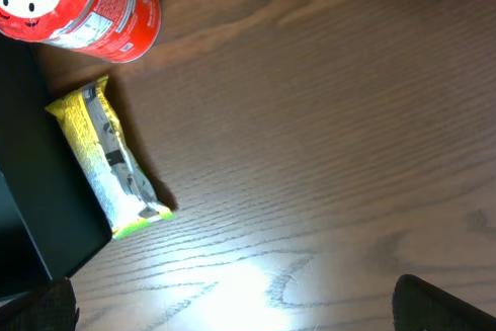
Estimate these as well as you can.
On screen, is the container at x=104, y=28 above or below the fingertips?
Above

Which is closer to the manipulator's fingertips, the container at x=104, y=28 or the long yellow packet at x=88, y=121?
The container

